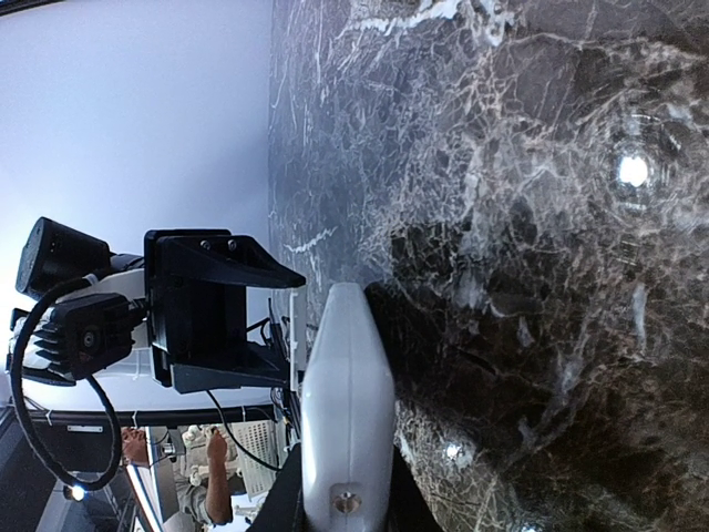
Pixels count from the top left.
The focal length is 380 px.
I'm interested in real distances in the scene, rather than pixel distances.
straight-line distance the point at (361, 198) to the point at (378, 218): 2.3cm
which nearer the point at (182, 32) vs the point at (361, 198): the point at (361, 198)
which nearer the point at (174, 266) vs the point at (378, 218): the point at (378, 218)
greater camera distance (the point at (255, 105), the point at (291, 186)): the point at (255, 105)
depth of the point at (155, 154): 69.1cm
